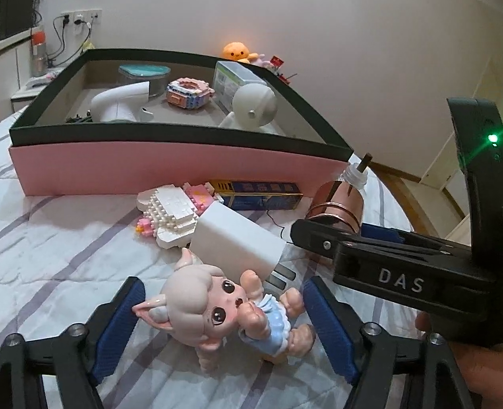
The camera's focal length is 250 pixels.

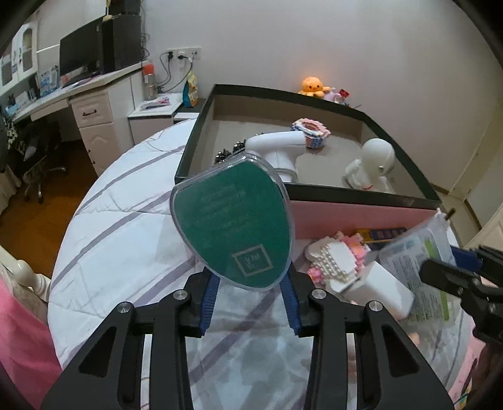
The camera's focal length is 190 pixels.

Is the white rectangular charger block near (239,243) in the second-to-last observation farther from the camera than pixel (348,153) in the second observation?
no
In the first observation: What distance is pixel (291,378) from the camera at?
roughly 0.113 m
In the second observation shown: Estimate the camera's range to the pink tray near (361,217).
roughly 0.145 m
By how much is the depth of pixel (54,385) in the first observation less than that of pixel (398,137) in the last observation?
1.262 m
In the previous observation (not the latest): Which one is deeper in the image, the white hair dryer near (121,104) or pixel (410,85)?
pixel (410,85)
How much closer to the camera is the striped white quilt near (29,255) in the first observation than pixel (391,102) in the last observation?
0.991 m
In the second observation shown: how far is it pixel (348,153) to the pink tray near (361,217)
roughly 0.174 m
